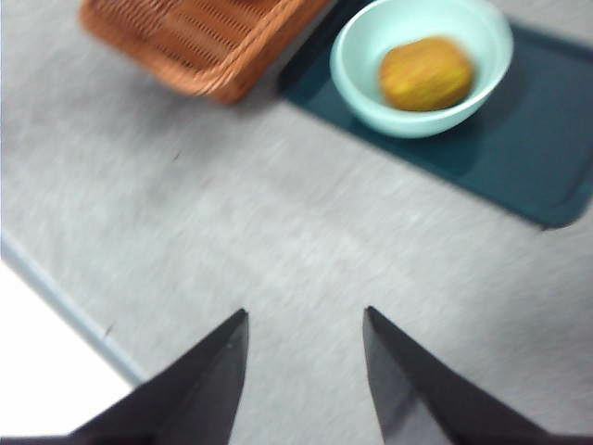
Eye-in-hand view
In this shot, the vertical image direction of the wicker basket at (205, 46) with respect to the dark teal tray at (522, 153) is up.
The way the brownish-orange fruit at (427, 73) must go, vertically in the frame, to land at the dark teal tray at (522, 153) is down.
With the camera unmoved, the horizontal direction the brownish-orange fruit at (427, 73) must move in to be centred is left.
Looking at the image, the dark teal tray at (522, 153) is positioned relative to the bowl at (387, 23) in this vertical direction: down.
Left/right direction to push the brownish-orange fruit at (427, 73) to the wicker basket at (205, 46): left.
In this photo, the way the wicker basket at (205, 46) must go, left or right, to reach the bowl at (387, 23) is right.
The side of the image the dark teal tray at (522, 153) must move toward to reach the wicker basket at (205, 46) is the left.
